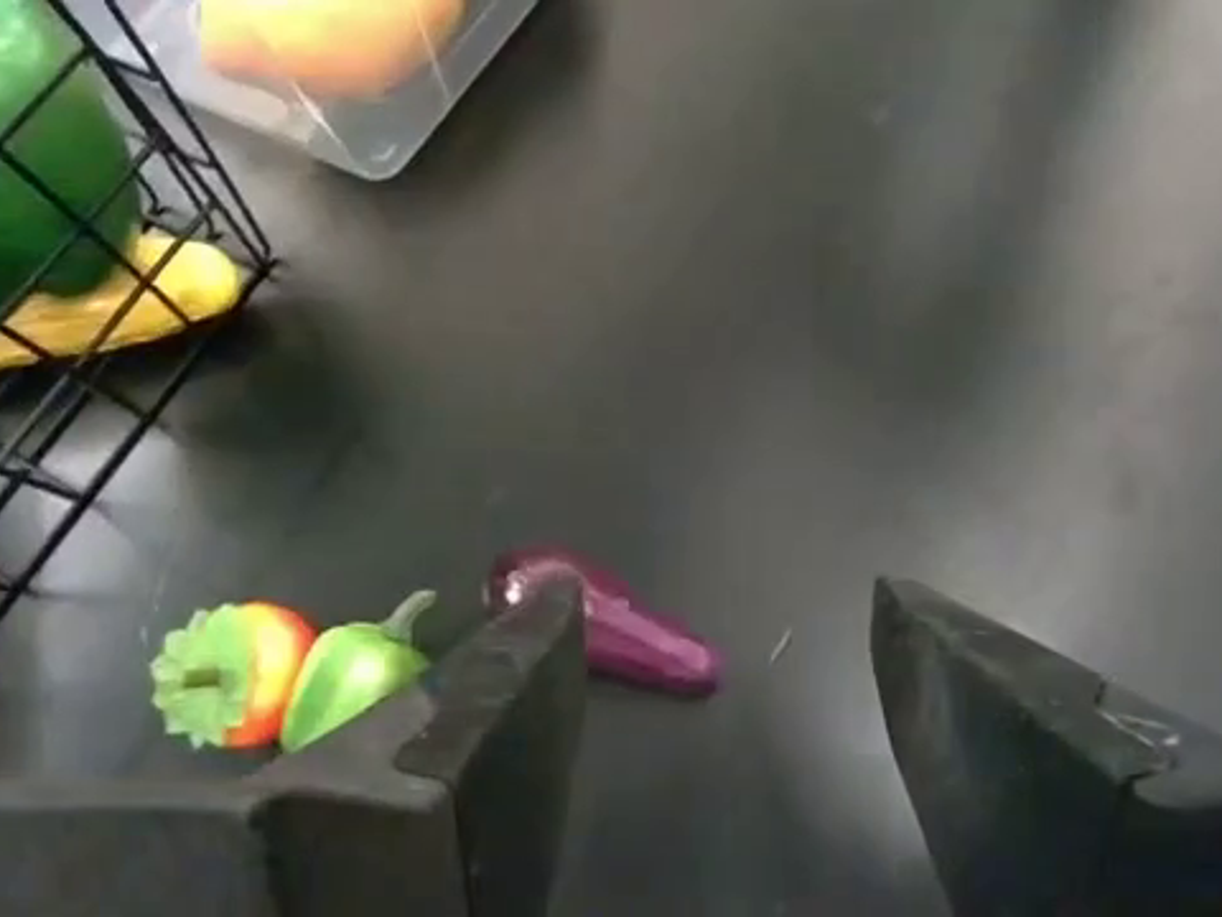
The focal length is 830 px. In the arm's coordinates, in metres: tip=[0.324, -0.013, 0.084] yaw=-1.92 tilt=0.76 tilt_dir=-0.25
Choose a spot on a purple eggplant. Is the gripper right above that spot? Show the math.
Purple eggplant: pixel (609, 632)
Where the gripper would land: (737, 700)
Gap right in the image ≈ -0.028 m
Gap up in the image ≈ 0.013 m
Image right, in the arm's axes = (cos(yaw), sin(yaw)) = (cos(-1.92), sin(-1.92)) = (-0.342, -0.940)
Image up, in the arm's axes = (-sin(yaw), cos(yaw)) = (0.940, -0.342)
Move = gap right × image right + gap up × image up = -0.028 × (-0.342, -0.940) + 0.013 × (0.940, -0.342) = (0.022, 0.022) m
Goal = tip + move = (0.324, -0.013) + (0.022, 0.022) = (0.346, 0.009) m
Distance to move = √(0.022² + 0.022²) = 0.031 m
Lined up (within 0.02 m)? 0.031 ≥ 0.02, so no
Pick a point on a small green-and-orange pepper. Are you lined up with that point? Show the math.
Small green-and-orange pepper: pixel (283, 676)
Where the gripper would land: (737, 700)
Gap right in the image ≈ -0.101 m
Gap up in the image ≈ 0.004 m
Image right, in the arm's axes = (cos(yaw), sin(yaw)) = (cos(-1.92), sin(-1.92)) = (-0.342, -0.940)
Image up, in the arm's axes = (-sin(yaw), cos(yaw)) = (0.940, -0.342)
Move = gap right × image right + gap up × image up = -0.101 × (-0.342, -0.940) + 0.004 × (0.940, -0.342) = (0.038, 0.094) m
Goal = tip + move = (0.324, -0.013) + (0.038, 0.094) = (0.362, 0.081) m
Distance to move = √(0.038² + 0.094²) = 0.101 m
Lined up (within 0.02 m)? 0.101 ≥ 0.02, so no
